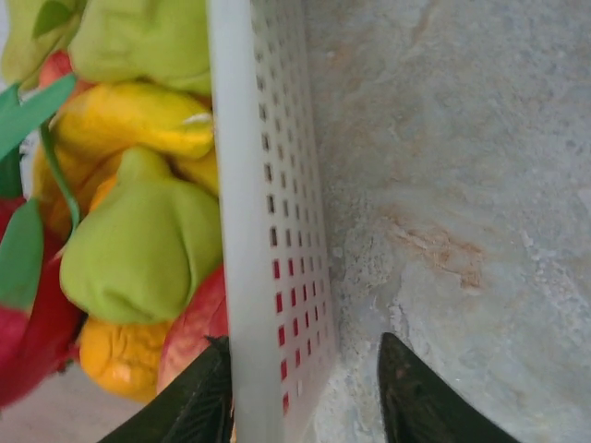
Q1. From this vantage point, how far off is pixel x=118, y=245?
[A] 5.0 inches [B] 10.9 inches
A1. A

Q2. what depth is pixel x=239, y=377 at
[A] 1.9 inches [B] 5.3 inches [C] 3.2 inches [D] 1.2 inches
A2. C

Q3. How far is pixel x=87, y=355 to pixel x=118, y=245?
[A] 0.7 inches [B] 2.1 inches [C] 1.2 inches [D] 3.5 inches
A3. D

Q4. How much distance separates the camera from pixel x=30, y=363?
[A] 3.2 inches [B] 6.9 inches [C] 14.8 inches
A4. B

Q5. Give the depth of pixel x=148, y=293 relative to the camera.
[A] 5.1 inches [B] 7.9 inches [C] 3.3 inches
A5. A

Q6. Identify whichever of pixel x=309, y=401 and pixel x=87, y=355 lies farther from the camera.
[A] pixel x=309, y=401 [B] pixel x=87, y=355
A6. B

